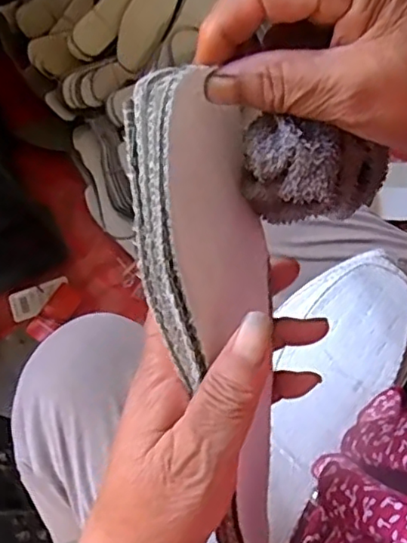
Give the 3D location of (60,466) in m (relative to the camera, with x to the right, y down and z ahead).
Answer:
(-0.099, 0.135, 0.412)

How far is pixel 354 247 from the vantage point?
438 millimetres

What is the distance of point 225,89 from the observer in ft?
0.738

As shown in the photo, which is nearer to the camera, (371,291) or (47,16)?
(371,291)

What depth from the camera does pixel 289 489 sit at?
355 mm

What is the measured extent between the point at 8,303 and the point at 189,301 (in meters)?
0.768

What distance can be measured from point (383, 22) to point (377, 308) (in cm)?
22.5

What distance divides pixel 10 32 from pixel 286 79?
94.0cm

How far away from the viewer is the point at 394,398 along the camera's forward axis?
0.354m

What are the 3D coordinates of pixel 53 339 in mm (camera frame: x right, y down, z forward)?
(-109, 49, 432)

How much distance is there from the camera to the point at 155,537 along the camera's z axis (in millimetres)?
213

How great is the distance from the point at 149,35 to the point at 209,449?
88.8 cm

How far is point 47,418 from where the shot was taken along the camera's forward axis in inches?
16.26

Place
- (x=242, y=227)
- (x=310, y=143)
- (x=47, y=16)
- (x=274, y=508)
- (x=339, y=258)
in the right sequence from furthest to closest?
(x=47, y=16), (x=339, y=258), (x=274, y=508), (x=242, y=227), (x=310, y=143)

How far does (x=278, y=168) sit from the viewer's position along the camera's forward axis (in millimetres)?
229

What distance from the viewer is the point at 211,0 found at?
985 mm

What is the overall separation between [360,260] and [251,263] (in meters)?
0.178

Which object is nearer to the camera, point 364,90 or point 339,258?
point 364,90

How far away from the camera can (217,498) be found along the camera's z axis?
0.210 meters

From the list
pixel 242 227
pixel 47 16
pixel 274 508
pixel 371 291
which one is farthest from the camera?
pixel 47 16

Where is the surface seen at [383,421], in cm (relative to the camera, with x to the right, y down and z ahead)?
(10.0, 8.3, 32.1)

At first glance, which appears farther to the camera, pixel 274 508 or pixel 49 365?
pixel 49 365

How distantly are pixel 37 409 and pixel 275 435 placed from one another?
17.1 cm
